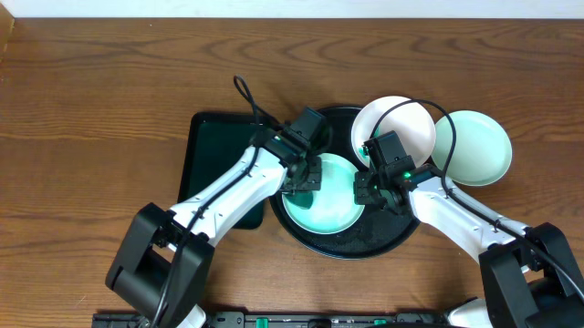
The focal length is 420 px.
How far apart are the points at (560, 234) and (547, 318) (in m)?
0.090
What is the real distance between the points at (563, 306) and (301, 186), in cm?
43.7
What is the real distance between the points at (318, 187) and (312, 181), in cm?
1.4
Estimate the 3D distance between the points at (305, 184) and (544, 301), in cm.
41.7
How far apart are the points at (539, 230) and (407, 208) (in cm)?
21.4
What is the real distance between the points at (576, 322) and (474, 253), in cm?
11.9
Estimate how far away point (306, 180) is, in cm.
76.1
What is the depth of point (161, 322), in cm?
44.6
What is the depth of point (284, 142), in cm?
60.7
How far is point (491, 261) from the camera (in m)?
0.442
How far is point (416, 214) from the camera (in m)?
0.633
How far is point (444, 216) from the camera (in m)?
0.557
